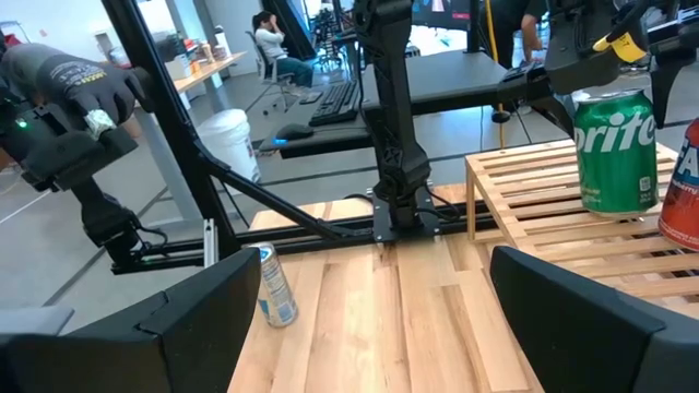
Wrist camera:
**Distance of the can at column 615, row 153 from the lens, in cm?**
34.3 centimetres or so.

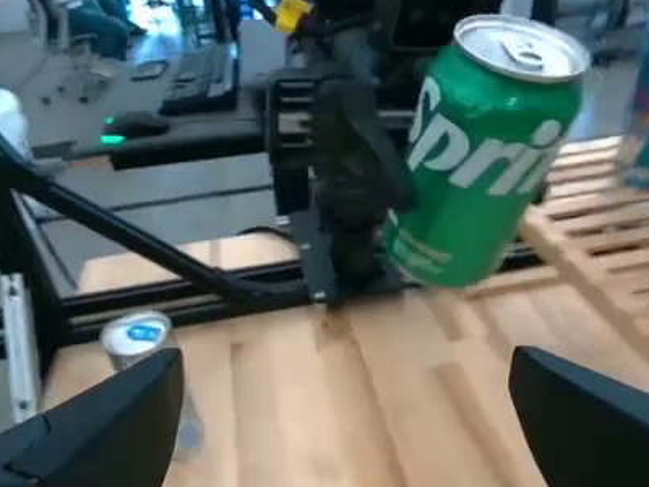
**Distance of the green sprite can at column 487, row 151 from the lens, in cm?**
21.8 centimetres or so.

